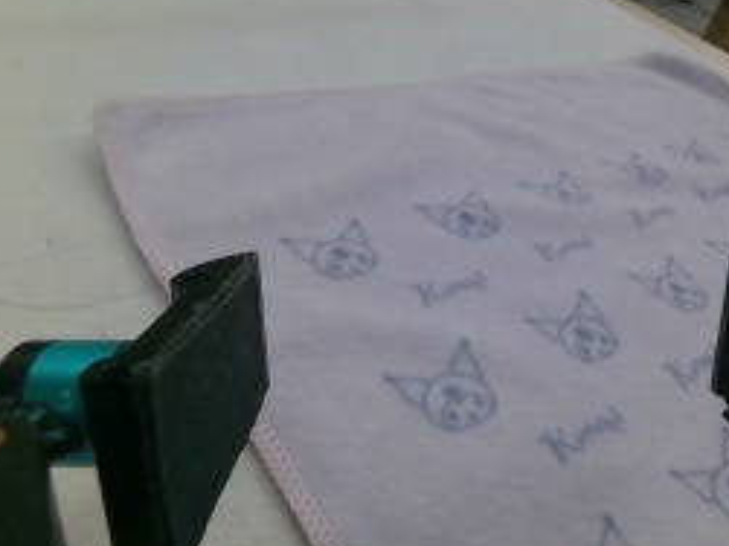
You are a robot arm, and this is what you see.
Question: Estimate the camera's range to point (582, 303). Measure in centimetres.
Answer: 21.1 centimetres

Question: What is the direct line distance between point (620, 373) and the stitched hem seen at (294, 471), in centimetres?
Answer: 10.4 centimetres

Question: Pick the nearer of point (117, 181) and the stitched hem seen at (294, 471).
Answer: the stitched hem seen at (294, 471)

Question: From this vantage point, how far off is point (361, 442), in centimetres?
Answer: 15.8 centimetres

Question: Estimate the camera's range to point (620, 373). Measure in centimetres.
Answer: 19.0 centimetres

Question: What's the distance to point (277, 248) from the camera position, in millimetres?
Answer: 205 millimetres

